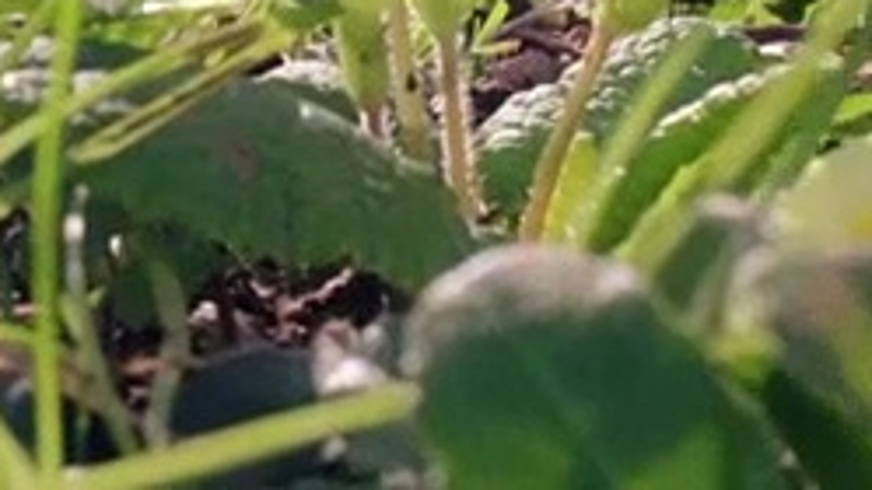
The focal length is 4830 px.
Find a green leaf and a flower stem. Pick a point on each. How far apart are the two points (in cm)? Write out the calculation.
Green leaf: pixel (285, 187), depth ≈ 35.2 cm
Flower stem: pixel (397, 29), depth ≈ 38.1 cm
Offset in the image plane ≈ 1.4 cm
Depth offset = 38.1 − 35.2 = 2.9 cm
Distance = √(offset in the image plane² + depth offset²) = √(1.4² + 2.9²) = 3.2 cm
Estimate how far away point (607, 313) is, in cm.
29.3
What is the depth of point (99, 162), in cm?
34.9
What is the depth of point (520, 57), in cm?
50.1
